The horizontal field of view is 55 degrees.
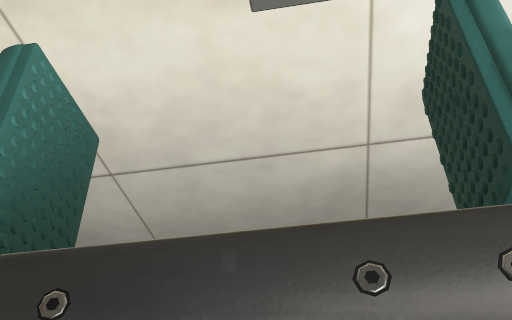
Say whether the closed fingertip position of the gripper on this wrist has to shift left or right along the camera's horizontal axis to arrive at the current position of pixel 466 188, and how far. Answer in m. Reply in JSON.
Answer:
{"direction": "right", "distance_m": 0.049}

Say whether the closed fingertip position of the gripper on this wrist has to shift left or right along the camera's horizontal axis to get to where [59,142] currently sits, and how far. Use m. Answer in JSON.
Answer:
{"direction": "left", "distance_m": 0.047}

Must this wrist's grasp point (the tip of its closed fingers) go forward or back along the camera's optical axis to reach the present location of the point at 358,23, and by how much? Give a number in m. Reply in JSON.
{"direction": "forward", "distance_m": 0.565}

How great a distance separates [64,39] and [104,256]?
2.324 ft

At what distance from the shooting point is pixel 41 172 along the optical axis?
11.5 cm

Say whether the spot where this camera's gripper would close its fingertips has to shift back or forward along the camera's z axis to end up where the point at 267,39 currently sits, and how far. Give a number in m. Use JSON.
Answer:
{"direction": "forward", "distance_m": 0.583}

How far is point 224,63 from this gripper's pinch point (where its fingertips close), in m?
0.631

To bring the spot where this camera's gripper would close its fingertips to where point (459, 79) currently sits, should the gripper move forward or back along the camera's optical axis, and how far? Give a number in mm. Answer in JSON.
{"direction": "back", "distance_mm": 28}

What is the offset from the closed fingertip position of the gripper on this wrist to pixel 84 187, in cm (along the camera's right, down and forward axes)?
(-4.3, 3.1, 0.5)

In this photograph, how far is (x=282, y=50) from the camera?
729mm

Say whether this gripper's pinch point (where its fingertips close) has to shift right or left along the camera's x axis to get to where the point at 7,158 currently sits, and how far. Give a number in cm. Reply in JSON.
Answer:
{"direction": "left", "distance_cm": 4.9}

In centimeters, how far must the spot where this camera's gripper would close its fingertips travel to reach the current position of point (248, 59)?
62.6

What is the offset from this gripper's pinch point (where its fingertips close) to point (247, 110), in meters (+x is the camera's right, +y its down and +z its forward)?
(-0.011, -0.060, 0.699)

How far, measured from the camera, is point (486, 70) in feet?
0.295

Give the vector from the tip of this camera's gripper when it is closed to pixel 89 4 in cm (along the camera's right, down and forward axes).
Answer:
(-22.1, -18.6, 53.2)

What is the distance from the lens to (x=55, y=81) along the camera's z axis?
127 millimetres

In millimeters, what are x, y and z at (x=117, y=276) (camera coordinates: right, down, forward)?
(-19, 16, 69)

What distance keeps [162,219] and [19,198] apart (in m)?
1.015

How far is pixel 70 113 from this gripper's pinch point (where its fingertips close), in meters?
0.047
